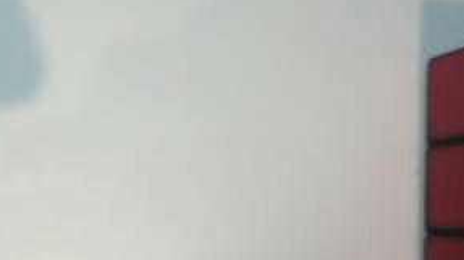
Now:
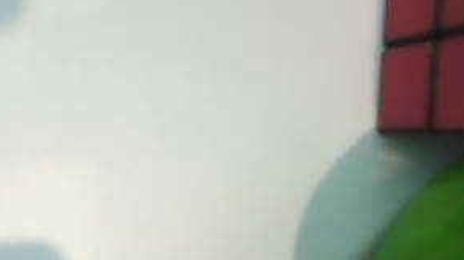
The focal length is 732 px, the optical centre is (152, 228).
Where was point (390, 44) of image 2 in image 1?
[433, 232]
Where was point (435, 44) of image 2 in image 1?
out of view
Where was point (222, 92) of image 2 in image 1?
out of view
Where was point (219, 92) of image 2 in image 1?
out of view
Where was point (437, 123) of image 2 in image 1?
out of view
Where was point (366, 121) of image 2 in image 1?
out of view
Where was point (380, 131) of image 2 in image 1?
out of view
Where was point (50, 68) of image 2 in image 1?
out of view
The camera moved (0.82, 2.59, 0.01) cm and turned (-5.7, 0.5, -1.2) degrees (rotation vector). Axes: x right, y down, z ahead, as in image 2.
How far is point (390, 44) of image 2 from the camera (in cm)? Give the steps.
Same point in image 1: (433, 232)
Lens distortion: small
With the camera's turn undone = (433, 232) rotated by (5.7, -0.5, 1.2) degrees = (427, 165)
Parallax in y = 165 - 44 = 121 px
Pixels from centre = 165 - 228 = -63 px
Depth = (focal length * move down - pixels from centre * move ahead) / parallax = (732 * 2.59 - (-63) * 0.01) / 121 = (1895.88 - (-0.63)) / 121 = 1896.51 / 121 = 15.7 cm
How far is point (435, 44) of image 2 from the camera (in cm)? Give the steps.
Same point in image 1: out of view, so can't triangulate
Depth: about 14.3 cm
